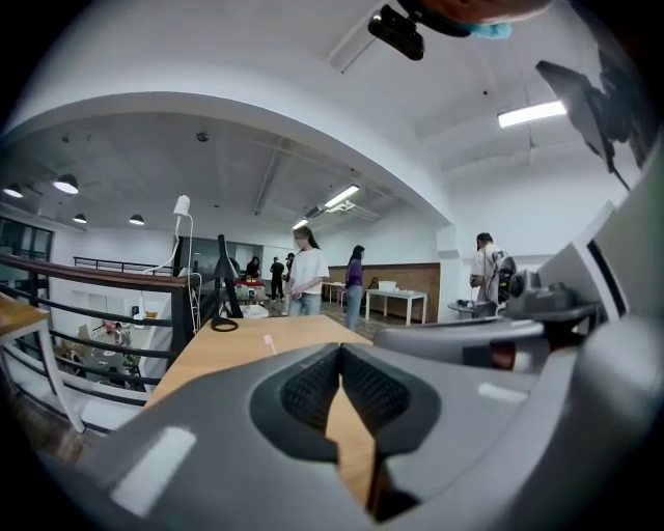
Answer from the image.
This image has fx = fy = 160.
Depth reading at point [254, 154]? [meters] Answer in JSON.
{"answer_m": 2.63}

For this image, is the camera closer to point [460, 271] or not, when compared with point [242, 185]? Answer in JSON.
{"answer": true}

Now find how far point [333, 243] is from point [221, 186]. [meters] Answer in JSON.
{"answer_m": 4.03}

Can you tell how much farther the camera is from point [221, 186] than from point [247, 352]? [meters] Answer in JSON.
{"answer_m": 3.09}

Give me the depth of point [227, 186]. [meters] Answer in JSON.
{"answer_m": 3.67}

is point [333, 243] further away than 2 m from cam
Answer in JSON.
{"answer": true}

